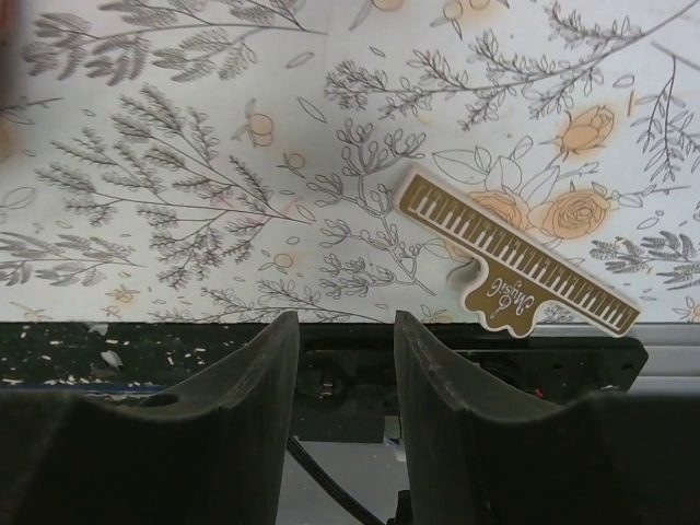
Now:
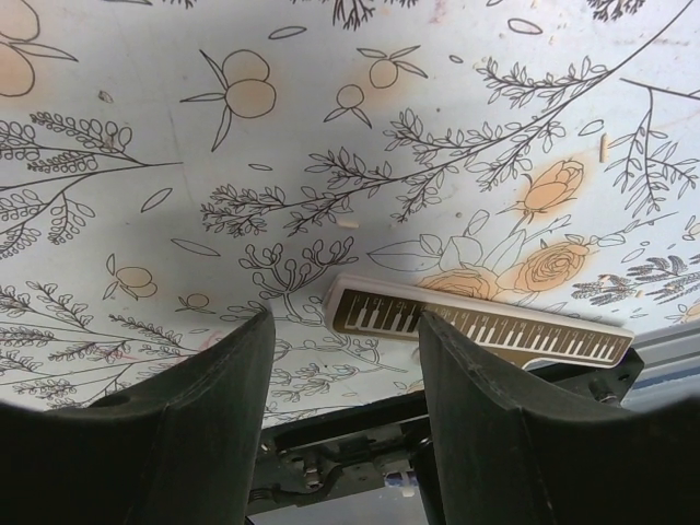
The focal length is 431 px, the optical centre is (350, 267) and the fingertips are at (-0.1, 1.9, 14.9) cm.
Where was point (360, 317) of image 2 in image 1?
[422, 204]
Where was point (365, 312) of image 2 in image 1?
[426, 201]
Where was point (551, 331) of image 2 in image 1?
[570, 278]
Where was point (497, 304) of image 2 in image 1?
[527, 237]
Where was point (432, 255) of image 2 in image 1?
[481, 170]
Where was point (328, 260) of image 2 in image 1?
[402, 151]
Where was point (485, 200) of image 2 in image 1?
[531, 128]
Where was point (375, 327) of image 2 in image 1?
[430, 218]
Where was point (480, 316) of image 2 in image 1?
[514, 239]
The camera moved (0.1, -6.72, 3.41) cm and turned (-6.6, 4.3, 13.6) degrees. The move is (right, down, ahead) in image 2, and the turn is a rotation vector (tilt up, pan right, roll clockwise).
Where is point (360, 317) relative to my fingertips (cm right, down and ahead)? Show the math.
In image 1: (422, 204)
Lens distortion: small
Without the rotation = (422, 204) rotated by (6.6, -4.3, -13.6) degrees = (368, 142)
Disparity in y = 142 - 317 = -175 px
Pixels from centre = 142 - 267 = -125 px
Depth = (focal length * move down - pixels from centre * move ahead) / disparity = (431 * (-6.72) - (-125) * 3.41) / (-175) = (-2896.32 - (-426.25)) / (-175) = -2470.07 / (-175) = 14.1 cm
Right of the camera = (x - centre x) * depth / focal length = (360 - 350) * 14.1 / 431 = 0.3 cm
Down from the camera = (y - centre y) * depth / focal length = (317 - 267) * 14.1 / 431 = 1.6 cm
Offset = (right, down, depth) - fingertips = (0.3, 1.6, 14.1) - (-0.1, 1.9, 14.9) = (0.4, -0.3, -0.8) cm
Between the fingers? yes
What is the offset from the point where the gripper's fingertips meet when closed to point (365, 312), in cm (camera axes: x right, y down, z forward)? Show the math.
In image 1: (426, 201)
Lens distortion: small
Without the rotation = (426, 201) rotated by (6.6, -4.3, -13.6) degrees = (371, 138)
Disparity in y = 138 - 312 = -174 px
Pixels from centre = 138 - 267 = -129 px
Depth = (focal length * move down - pixels from centre * move ahead) / disparity = (431 * (-6.72) - (-129) * 3.41) / (-174) = (-2896.32 - (-439.89)) / (-174) = -2456.43 / (-174) = 14.1 cm
Right of the camera = (x - centre x) * depth / focal length = (365 - 350) * 14.1 / 431 = 0.5 cm
Down from the camera = (y - centre y) * depth / focal length = (312 - 267) * 14.1 / 431 = 1.5 cm
Offset = (right, down, depth) - fingertips = (0.5, 1.5, 14.1) - (-0.1, 1.9, 14.9) = (0.6, -0.4, -0.8) cm
Between the fingers? yes
